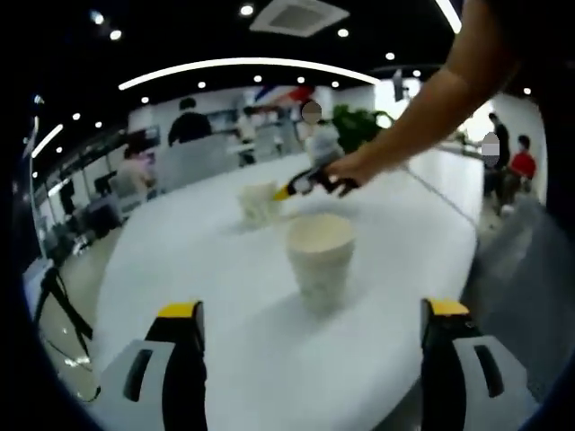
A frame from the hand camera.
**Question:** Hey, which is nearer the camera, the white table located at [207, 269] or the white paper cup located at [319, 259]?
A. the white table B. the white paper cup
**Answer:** B.

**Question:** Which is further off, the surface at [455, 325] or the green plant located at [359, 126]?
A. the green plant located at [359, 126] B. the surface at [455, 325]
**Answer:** A.

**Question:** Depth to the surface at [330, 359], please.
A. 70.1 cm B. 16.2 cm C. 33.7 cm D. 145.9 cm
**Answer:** B.

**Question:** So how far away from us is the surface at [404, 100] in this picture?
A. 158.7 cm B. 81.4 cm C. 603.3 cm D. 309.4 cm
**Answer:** A.

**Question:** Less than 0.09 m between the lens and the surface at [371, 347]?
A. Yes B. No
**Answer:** B.

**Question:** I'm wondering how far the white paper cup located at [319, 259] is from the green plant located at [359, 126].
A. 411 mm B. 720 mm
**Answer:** B.

